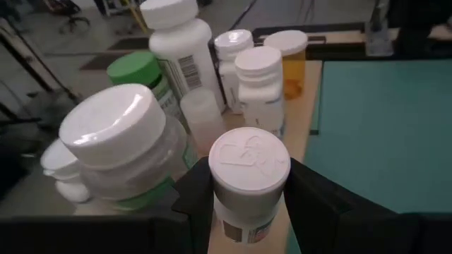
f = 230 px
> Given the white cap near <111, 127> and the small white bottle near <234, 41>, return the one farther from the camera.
the small white bottle
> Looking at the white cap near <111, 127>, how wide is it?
I'd put it at 1.8 inches.
